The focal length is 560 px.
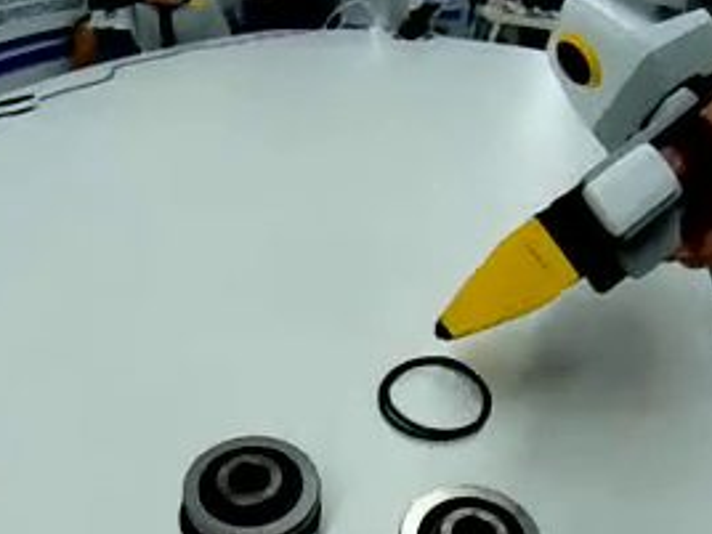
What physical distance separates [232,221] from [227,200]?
0.135 ft

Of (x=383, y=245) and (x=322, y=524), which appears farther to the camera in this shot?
(x=383, y=245)

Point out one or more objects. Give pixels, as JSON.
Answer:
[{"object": "black rubber ring", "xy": [431, 402]}]

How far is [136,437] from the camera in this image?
19.5 centimetres

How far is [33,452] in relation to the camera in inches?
7.21

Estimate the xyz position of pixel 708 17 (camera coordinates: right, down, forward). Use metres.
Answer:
(0.158, -0.118, 0.200)

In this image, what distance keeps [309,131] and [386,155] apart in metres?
0.108

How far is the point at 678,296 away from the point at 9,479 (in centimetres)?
35.8

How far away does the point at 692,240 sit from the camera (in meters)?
0.211

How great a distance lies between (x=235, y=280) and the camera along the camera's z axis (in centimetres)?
30.1

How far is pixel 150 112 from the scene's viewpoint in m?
0.677

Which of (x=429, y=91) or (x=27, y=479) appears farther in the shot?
(x=429, y=91)

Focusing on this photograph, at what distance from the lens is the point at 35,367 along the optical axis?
0.229m

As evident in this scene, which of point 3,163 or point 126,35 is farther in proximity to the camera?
point 126,35

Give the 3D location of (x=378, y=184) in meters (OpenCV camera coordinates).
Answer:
(0.018, -0.064, 0.431)

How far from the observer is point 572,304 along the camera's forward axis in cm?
29.0

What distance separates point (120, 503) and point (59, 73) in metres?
2.733

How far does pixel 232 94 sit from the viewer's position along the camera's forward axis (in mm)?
759
